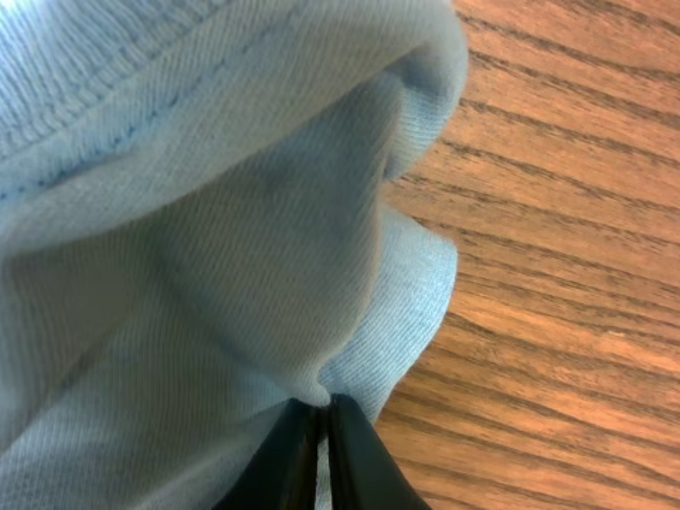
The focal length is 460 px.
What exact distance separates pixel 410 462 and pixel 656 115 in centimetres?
9.5

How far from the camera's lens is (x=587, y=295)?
0.108 m

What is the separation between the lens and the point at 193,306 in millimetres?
88

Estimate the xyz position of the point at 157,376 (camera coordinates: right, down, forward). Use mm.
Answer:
(-36, 24, 89)

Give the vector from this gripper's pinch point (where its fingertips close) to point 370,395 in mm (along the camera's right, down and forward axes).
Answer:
(10, -5, 2)

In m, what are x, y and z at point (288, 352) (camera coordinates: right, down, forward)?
(-0.010, 0.019, 0.089)

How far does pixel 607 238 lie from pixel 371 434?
0.235 ft

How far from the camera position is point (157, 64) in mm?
75

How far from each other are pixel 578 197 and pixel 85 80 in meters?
0.100

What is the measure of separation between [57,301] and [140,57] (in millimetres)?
45

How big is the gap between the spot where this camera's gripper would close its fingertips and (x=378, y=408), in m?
0.013

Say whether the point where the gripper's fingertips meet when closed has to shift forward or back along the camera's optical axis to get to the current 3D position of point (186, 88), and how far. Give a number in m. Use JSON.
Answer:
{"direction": "back", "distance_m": 0.018}

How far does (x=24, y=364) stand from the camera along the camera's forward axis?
8.0cm

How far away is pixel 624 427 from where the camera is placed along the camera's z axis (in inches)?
4.65

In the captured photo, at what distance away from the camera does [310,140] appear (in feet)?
0.277

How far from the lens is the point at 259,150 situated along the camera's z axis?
0.273 ft

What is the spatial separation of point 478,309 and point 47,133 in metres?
0.090

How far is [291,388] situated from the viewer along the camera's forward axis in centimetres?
9.1

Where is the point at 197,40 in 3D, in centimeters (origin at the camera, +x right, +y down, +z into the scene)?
(-2.4, -3.6, 7.5)

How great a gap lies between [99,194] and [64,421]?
0.150ft

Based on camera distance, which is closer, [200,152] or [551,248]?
[200,152]

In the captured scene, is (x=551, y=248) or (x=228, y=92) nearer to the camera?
(x=228, y=92)

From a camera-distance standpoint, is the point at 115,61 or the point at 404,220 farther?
the point at 404,220

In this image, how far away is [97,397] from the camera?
8.7 centimetres

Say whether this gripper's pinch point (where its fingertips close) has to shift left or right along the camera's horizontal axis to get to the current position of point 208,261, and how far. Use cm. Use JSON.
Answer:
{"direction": "left", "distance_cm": 2.1}
